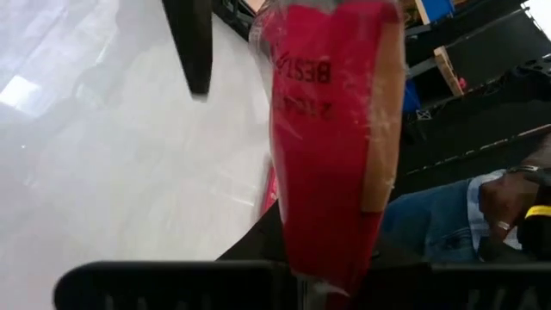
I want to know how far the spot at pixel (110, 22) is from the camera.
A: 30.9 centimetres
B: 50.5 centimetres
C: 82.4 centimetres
A
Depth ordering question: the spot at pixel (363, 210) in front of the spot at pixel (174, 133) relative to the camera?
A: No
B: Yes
B
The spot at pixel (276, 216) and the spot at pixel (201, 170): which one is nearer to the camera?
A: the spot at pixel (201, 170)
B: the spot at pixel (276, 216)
B
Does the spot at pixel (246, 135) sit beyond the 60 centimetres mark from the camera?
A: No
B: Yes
A
